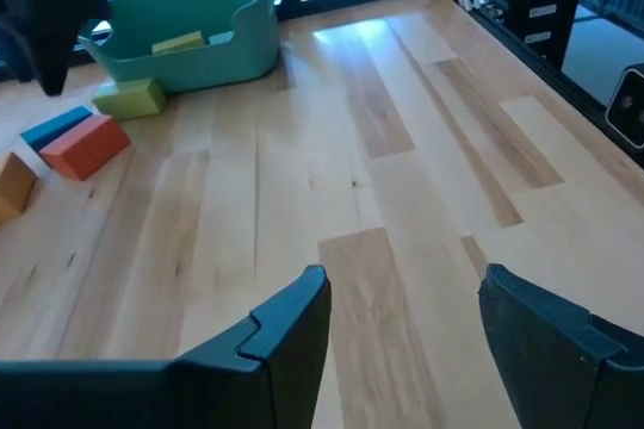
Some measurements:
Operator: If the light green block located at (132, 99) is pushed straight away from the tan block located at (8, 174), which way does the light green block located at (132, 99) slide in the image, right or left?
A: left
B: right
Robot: B
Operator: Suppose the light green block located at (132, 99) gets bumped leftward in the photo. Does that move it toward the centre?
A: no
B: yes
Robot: A
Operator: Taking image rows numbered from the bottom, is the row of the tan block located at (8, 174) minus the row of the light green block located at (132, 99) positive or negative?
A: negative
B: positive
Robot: A
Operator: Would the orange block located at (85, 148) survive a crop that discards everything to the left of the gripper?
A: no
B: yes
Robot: A
